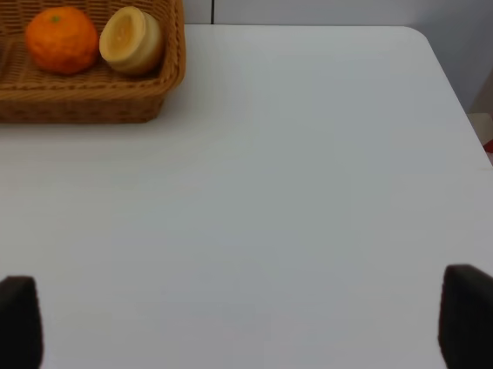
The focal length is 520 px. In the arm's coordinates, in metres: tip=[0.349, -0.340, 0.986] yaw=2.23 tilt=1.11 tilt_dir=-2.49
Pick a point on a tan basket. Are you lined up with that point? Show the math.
Tan basket: at (18, 94)
Spot straight below the gripper: below the image
Gap right in the image ≈ -0.185 m
Gap up in the image ≈ 0.307 m
Image right, in the arm's axes = (cos(yaw), sin(yaw)) = (cos(2.23), sin(2.23)) = (-0.612, 0.790)
Image up, in the arm's axes = (-sin(yaw), cos(yaw)) = (-0.790, -0.612)
Move = gap right × image right + gap up × image up = -0.185 × (-0.612, 0.790) + 0.307 × (-0.790, -0.612) = (-0.129, -0.334) m
New position = tip + move = (0.349, -0.340) + (-0.129, -0.334) = (0.220, -0.674) m
Distance to move = √((-0.129)² + (-0.334)²) = 0.358 m
Lined up (within 0.02 m)? 0.358 ≥ 0.02, so no
